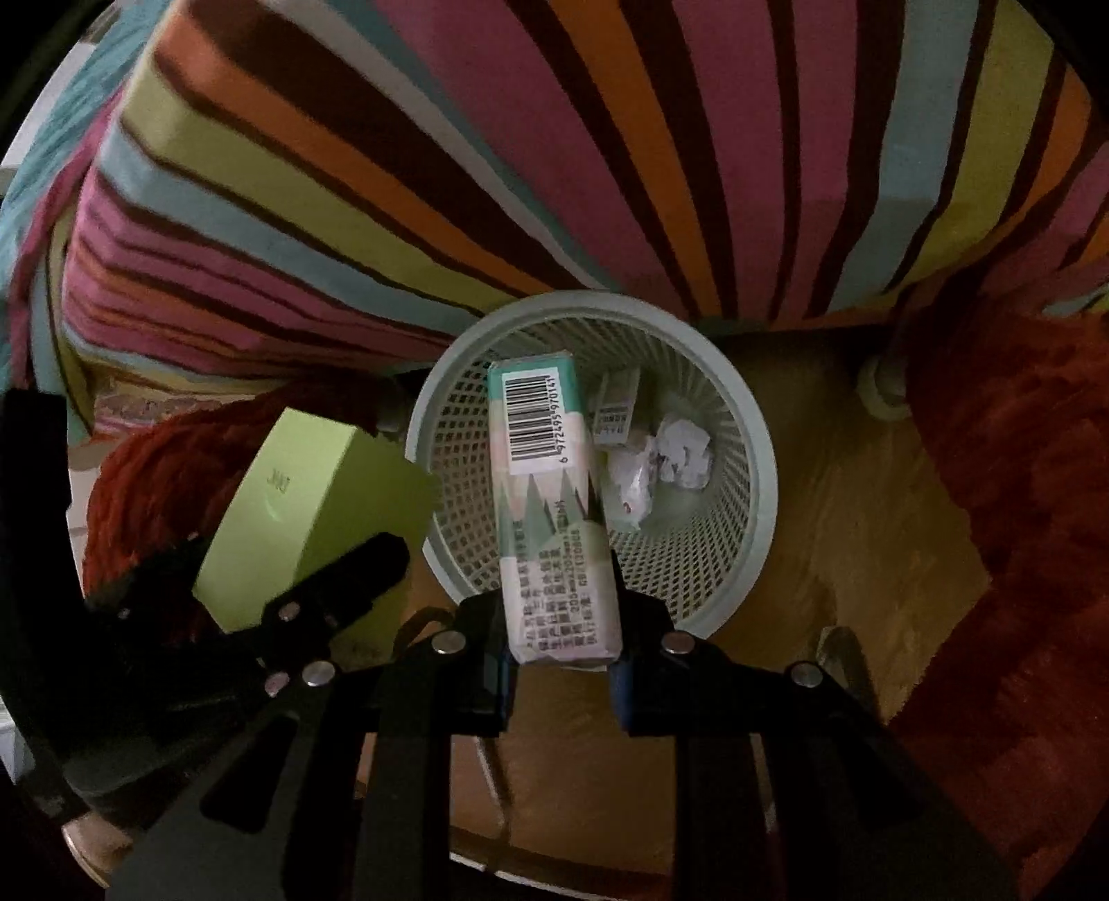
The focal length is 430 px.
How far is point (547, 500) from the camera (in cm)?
8.8
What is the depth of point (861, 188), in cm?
11.0
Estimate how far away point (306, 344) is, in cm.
27.8
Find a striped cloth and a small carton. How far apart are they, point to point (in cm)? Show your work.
Striped cloth: pixel (310, 183), depth ≈ 11.3 cm
Small carton: pixel (556, 561), depth ≈ 8.1 cm
Difference across the image ≈ 15.3 cm
Depth difference = 11.3 − 8.1 = 3.2 cm
Distance = √(difference across the image² + depth difference²) = √(15.3² + 3.2²) = 15.6 cm
